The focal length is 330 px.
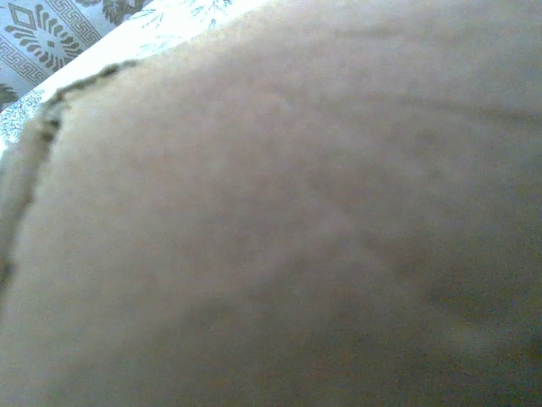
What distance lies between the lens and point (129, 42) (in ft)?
0.813

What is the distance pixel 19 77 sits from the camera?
255 millimetres

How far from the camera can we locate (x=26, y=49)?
0.808 feet

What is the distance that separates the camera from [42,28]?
243 millimetres

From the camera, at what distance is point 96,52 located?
251 millimetres

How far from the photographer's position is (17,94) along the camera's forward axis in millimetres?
261

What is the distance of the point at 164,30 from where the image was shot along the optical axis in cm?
24.5

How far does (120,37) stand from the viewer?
25.2cm
